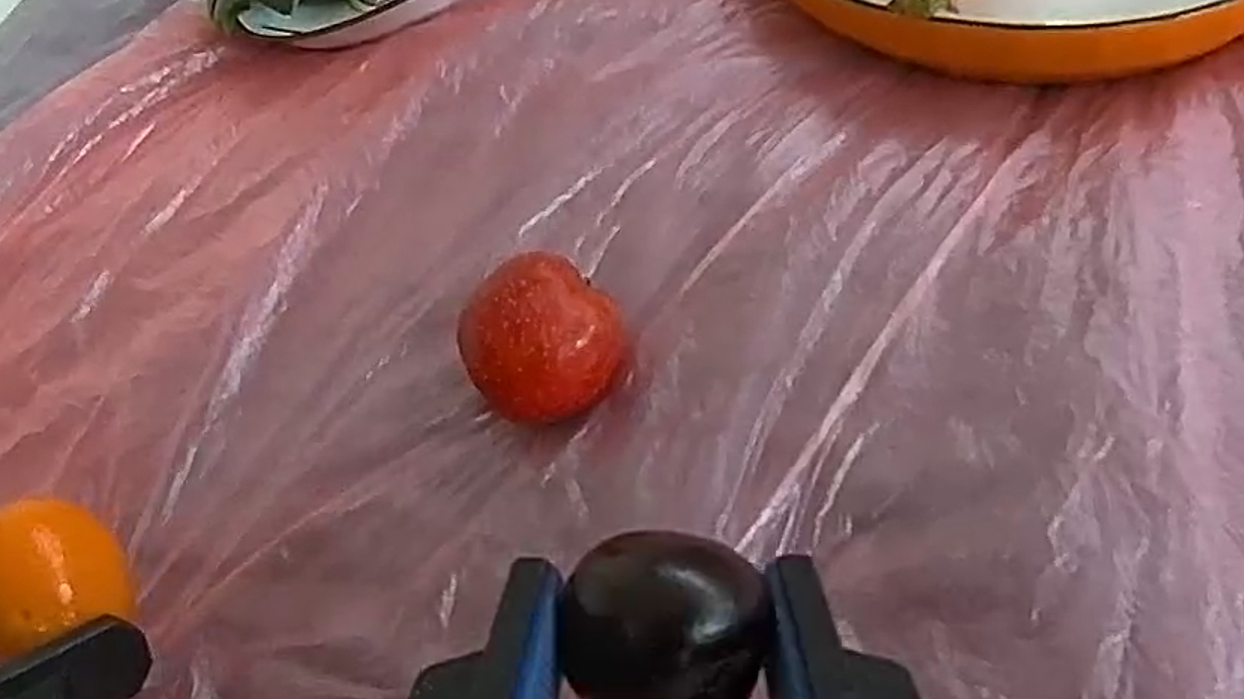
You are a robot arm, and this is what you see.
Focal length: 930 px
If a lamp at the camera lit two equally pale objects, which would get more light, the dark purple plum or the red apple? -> the dark purple plum
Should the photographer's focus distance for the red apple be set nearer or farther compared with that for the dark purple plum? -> farther
